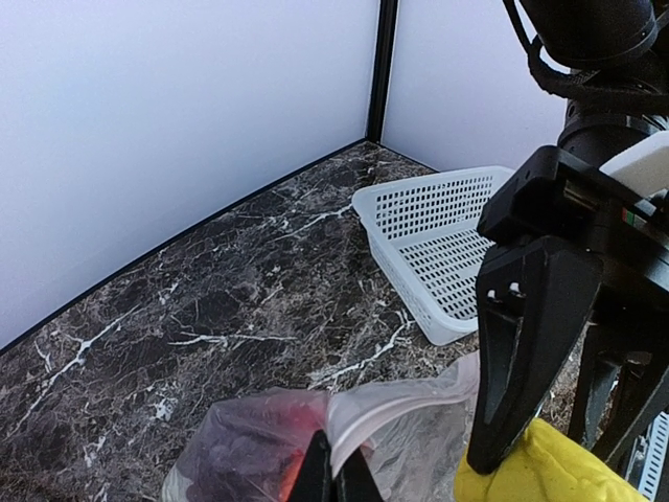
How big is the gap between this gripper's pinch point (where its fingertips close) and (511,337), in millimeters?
80

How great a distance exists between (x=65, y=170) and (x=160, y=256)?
211 mm

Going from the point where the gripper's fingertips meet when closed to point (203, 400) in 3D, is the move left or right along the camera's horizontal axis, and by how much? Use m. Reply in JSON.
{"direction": "left", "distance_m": 0.146}

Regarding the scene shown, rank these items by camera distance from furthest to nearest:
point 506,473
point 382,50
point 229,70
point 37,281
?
1. point 382,50
2. point 229,70
3. point 37,281
4. point 506,473

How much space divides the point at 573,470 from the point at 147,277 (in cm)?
56.1

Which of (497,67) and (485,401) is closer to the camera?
(485,401)

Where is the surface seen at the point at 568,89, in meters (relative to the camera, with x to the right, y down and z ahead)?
(0.103, -0.069, 0.117)

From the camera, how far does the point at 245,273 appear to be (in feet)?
1.74

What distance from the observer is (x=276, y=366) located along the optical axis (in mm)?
421

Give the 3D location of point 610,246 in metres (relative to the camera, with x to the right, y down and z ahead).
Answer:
(0.085, -0.002, 0.083)

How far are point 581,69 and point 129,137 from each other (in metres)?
0.53

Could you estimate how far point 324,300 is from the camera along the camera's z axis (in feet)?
1.64

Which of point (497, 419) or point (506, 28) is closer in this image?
point (497, 419)

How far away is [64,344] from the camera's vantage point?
40.9 centimetres

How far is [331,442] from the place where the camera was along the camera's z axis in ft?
0.26

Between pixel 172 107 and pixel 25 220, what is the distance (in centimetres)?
27.6

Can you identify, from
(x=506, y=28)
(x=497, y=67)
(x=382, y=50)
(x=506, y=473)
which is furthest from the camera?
(x=382, y=50)

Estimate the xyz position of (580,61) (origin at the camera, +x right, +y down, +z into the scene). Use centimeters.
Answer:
(9.9, -7.4, 10.1)

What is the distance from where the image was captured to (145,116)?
1.495ft

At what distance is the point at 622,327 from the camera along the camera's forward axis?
0.11m

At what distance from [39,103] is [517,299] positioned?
20.38 inches

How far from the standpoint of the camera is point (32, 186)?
36.5cm

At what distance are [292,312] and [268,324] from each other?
0.125 feet

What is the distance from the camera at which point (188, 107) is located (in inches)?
19.79

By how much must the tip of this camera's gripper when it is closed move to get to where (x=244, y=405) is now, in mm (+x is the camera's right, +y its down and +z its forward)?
(-95, 120, 285)

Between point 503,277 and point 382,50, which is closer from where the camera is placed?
point 503,277

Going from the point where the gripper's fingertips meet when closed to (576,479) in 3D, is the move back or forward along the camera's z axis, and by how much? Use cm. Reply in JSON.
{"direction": "back", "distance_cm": 2.6}
